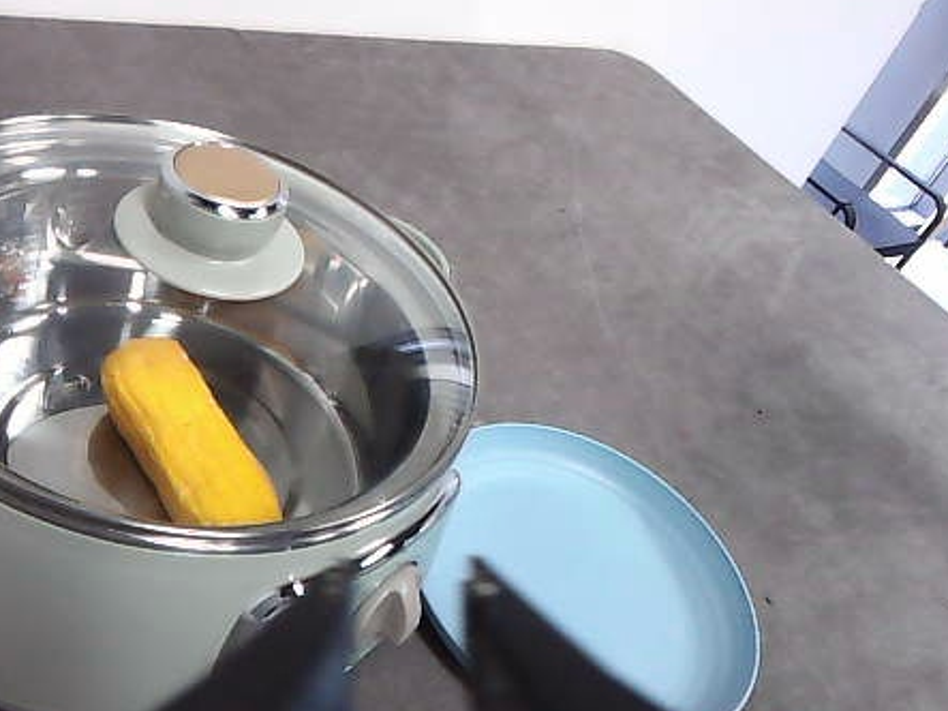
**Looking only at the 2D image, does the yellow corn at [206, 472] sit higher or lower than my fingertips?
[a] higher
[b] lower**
a

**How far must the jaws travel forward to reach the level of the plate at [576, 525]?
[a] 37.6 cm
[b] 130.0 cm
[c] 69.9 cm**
a

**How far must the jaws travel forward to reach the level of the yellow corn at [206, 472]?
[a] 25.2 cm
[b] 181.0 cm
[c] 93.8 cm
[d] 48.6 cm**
a

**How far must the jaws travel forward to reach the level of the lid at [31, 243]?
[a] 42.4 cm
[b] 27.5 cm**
b

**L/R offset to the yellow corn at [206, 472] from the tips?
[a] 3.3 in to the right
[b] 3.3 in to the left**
b

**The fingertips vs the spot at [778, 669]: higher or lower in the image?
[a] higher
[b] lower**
a

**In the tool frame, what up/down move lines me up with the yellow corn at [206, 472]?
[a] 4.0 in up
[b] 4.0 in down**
b

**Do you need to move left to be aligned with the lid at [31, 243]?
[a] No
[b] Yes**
b

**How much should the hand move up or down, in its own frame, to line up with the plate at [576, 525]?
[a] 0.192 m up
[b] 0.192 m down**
b

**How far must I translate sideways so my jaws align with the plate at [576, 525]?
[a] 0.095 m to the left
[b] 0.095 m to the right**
b

